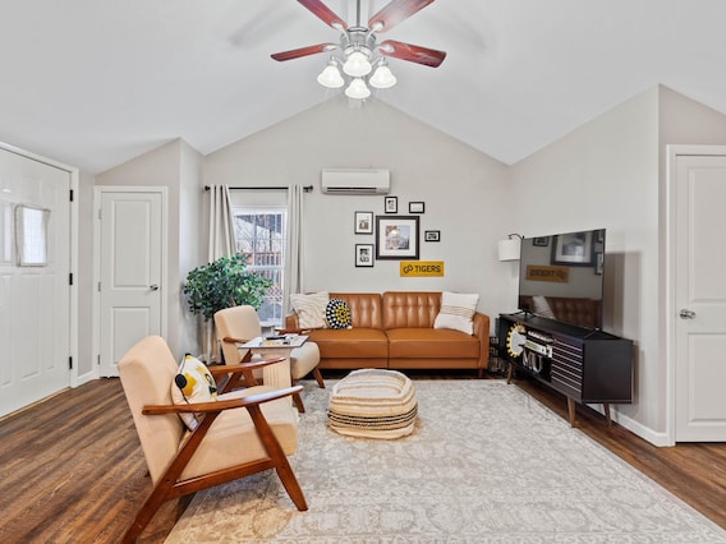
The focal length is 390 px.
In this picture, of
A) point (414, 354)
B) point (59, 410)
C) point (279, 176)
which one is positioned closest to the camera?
point (59, 410)

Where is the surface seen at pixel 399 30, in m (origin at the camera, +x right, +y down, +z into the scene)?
(0.31, -2.05, 3.32)

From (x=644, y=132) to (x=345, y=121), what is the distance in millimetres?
3289

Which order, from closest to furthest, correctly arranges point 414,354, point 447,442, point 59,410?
point 447,442 → point 59,410 → point 414,354

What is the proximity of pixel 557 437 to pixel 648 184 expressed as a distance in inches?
74.8

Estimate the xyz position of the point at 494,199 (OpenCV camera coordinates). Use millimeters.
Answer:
(1707, -944, 5122)

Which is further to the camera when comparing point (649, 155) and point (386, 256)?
point (386, 256)

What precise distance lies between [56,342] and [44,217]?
1.17 metres

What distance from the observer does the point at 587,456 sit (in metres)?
2.49

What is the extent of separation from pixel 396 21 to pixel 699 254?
8.29ft

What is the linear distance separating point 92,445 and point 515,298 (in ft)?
14.7

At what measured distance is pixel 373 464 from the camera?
2.37 metres

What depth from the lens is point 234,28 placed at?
3015 millimetres

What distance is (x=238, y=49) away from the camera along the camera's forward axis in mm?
3243

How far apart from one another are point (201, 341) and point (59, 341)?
1.40m

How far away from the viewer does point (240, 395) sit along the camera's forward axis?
7.33 feet

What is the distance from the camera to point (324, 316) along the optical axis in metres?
4.52

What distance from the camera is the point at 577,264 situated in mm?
3205

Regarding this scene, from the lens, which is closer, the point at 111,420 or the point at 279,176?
the point at 111,420

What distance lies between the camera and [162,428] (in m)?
1.74

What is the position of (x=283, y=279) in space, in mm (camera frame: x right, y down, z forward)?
(-1023, 88, 5002)

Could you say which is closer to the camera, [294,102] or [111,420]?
[111,420]

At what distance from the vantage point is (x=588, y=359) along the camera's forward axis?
2809mm
